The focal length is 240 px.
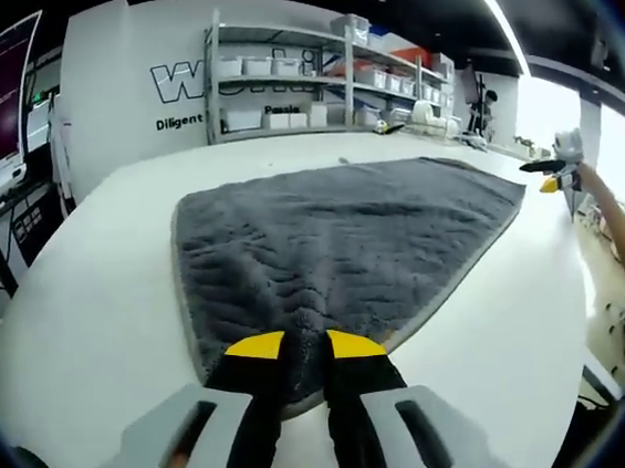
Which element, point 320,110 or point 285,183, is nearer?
point 285,183

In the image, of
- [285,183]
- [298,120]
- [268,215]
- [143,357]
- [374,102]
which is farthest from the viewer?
[374,102]

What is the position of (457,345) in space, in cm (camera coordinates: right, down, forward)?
(8.9, 6.8, 11.1)

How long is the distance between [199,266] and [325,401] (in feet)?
0.469

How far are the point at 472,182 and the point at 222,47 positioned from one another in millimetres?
2795

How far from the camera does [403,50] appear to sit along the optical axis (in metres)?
3.216

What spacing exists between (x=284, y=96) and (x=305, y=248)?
2.950 meters

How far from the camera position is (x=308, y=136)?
1067 mm

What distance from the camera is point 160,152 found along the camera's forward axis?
201.7 centimetres

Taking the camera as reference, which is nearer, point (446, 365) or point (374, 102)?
point (446, 365)

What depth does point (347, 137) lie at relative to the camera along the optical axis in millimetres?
1048

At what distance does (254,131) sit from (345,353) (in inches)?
93.53

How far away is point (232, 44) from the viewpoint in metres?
1.908

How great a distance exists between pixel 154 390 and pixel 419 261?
0.211 m

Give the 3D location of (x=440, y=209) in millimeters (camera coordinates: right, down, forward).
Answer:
(165, -31, 268)

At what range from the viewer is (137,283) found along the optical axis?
155 millimetres

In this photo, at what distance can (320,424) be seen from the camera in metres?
0.079

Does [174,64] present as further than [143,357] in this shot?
Yes

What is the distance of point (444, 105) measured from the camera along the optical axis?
142.95 inches

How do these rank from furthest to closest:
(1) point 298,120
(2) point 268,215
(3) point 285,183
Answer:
1. (1) point 298,120
2. (3) point 285,183
3. (2) point 268,215

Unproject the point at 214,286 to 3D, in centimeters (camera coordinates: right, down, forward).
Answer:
(-7.2, 3.8, 15.8)

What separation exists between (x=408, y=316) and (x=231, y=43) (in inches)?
117.52

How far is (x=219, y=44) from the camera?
1.823 m
